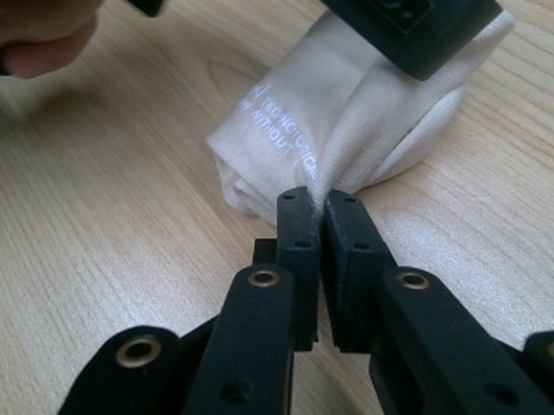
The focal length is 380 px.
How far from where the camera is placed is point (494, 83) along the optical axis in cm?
13.1

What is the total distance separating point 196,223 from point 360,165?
5.7 cm

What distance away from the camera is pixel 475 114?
126mm

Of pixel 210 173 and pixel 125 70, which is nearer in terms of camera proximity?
pixel 210 173

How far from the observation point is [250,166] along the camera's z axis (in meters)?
0.10

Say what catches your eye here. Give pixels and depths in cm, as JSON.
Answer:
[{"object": "small white cloth", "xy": [334, 104], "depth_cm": 9.2}]

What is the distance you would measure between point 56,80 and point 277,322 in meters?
0.16

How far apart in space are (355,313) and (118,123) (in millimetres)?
121

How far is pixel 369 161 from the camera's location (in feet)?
0.31

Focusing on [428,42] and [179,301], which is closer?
[428,42]

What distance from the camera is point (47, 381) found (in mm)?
106

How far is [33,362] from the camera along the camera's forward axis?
0.11 meters

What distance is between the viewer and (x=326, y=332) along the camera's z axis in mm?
93

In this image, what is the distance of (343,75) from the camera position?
0.306ft

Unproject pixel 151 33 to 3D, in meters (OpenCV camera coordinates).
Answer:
(-0.057, -0.080, 0.172)

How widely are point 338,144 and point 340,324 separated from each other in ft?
0.14

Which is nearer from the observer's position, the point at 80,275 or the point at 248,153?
the point at 248,153

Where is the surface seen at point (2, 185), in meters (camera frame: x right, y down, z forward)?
(-0.103, -0.008, 0.143)
